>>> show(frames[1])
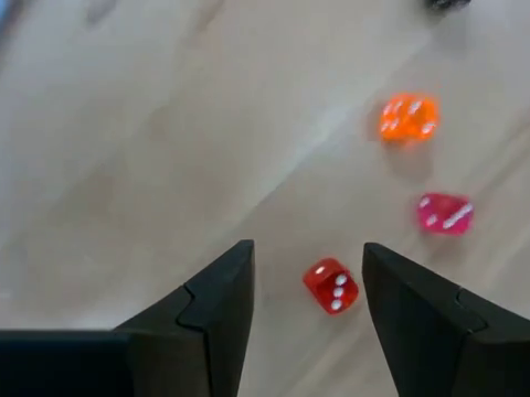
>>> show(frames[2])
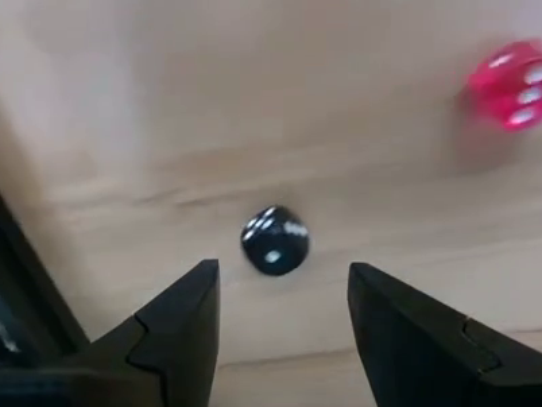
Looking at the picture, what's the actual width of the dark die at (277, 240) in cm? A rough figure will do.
~2 centimeters.
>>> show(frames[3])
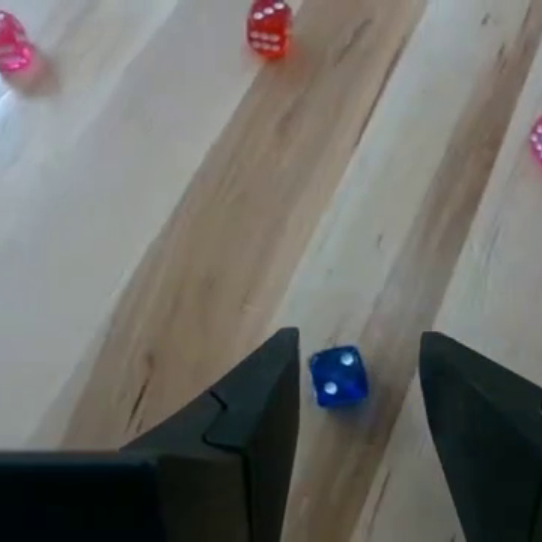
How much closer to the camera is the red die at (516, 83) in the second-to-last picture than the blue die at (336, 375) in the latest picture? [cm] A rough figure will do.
4 centimeters.
